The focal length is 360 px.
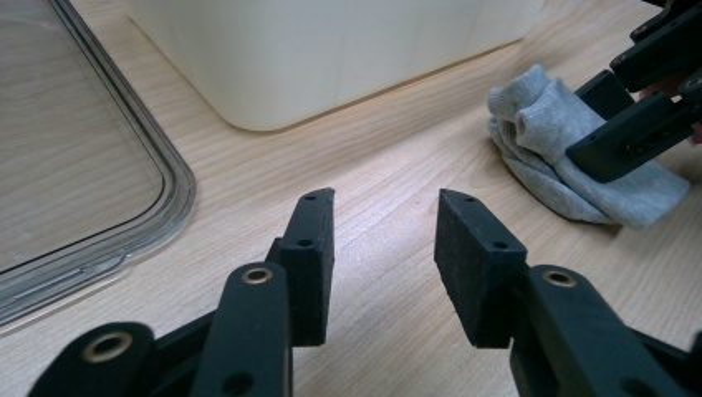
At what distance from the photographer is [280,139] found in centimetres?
18.5

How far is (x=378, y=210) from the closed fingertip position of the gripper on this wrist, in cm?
4.8

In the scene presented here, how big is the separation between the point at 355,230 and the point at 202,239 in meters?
0.061

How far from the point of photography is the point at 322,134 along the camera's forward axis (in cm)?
19.2

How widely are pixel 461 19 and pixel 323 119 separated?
11.0 cm

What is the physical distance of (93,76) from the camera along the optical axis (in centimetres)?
20.0

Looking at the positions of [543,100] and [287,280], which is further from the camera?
[543,100]

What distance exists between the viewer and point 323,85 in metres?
0.183

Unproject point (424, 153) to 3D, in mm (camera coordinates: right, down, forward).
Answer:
(39, -25, 193)

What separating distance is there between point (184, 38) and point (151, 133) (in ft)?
0.160

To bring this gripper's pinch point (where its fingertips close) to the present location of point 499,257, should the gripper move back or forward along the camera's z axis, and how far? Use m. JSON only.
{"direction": "back", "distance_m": 0.043}

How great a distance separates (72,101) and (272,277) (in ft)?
0.608

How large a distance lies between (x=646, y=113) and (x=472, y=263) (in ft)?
0.417

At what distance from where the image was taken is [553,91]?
16.4 centimetres

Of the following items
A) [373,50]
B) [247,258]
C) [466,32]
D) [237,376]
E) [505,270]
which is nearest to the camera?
[237,376]

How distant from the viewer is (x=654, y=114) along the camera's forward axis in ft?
0.480

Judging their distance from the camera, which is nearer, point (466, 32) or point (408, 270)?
point (408, 270)

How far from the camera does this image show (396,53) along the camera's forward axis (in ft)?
0.668

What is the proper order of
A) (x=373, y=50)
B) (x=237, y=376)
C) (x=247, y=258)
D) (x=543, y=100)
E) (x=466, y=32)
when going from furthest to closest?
(x=466, y=32) → (x=373, y=50) → (x=543, y=100) → (x=247, y=258) → (x=237, y=376)

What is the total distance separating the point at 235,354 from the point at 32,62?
0.806ft

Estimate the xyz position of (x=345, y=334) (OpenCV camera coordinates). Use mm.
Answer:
(-2, 46, 123)

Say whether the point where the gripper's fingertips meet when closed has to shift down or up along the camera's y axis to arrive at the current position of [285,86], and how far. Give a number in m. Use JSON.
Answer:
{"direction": "up", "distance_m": 0.060}

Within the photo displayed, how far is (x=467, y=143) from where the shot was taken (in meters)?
0.203

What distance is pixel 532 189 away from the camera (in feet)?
0.585

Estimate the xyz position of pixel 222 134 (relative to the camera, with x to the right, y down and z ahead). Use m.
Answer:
(-0.066, -0.033, 0.183)

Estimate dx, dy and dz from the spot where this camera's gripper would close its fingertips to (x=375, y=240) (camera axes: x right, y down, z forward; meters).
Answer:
(0.000, 0.010, 0.037)
